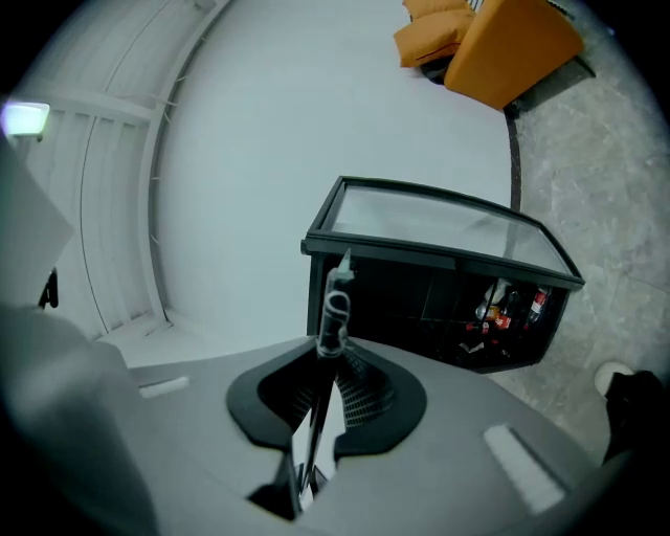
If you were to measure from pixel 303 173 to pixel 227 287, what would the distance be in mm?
934

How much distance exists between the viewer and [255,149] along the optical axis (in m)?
0.768

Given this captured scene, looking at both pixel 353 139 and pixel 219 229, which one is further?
pixel 219 229

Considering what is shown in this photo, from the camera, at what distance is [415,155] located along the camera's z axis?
0.641 m

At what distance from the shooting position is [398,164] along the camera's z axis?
668 mm

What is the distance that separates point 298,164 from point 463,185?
0.864m

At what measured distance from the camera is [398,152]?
0.652m

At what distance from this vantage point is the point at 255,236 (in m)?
0.888

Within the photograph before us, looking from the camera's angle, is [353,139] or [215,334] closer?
[353,139]

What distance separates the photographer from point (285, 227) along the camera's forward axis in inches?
33.13

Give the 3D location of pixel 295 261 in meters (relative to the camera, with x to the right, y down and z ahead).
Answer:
(-0.220, -0.017, 0.873)

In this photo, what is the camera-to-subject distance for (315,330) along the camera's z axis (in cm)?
44.2

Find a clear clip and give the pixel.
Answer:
[333, 305]

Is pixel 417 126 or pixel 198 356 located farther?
pixel 198 356

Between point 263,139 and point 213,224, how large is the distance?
66.0 cm

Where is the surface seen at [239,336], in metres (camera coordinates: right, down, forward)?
(-0.779, 0.591, 1.109)

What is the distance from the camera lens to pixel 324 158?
72.2 centimetres

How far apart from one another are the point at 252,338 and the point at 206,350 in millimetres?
517
